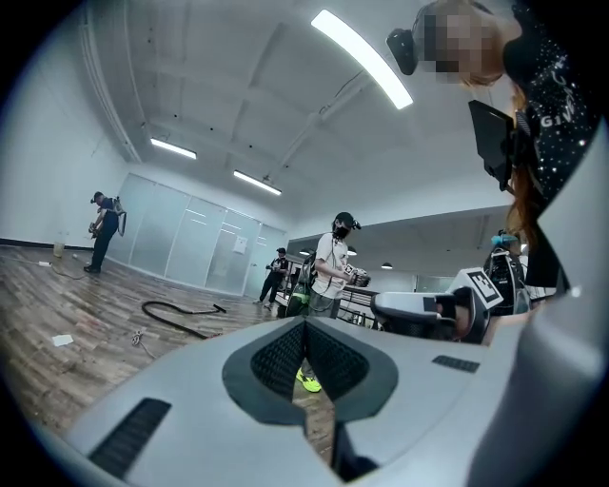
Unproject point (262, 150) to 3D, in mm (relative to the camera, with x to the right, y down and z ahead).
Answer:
(-1118, -2472, 3327)

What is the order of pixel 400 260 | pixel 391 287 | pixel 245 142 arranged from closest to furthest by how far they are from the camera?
pixel 245 142 < pixel 400 260 < pixel 391 287

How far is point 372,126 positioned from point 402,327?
329.0cm

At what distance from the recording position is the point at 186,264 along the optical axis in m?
3.29

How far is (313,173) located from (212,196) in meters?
3.06

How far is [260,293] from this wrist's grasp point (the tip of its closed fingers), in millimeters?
4867

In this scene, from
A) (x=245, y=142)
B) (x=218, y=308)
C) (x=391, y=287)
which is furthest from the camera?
(x=391, y=287)

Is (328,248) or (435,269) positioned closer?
(328,248)

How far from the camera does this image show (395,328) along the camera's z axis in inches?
5.65

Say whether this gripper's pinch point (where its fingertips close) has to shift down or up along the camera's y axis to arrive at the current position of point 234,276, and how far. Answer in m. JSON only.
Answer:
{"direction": "down", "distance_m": 0.926}

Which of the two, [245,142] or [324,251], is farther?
[245,142]

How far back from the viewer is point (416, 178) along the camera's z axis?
1944 mm

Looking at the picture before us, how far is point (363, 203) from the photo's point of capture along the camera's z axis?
2.82 meters

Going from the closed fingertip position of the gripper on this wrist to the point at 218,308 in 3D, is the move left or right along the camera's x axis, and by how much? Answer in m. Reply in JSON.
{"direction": "left", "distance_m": 1.664}

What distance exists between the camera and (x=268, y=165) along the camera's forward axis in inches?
144.30

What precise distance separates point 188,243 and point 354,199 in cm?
444.6

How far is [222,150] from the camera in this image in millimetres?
3290

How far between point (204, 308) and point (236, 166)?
3.96m

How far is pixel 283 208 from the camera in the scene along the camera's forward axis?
5008mm

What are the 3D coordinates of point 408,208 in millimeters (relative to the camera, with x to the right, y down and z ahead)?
(1672, -568, 1980)

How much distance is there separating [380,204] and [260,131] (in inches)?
121.84

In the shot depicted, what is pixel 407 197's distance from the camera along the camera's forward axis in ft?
6.66

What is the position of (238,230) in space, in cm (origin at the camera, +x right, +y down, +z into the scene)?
(-202.8, -41.3, 416.9)

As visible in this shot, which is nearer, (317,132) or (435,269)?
(317,132)

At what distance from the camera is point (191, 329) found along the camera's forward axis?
1.42 metres

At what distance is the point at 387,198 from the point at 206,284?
493.4 centimetres

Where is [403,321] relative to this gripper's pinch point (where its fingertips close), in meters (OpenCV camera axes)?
(0.105, 0.035, 0.022)
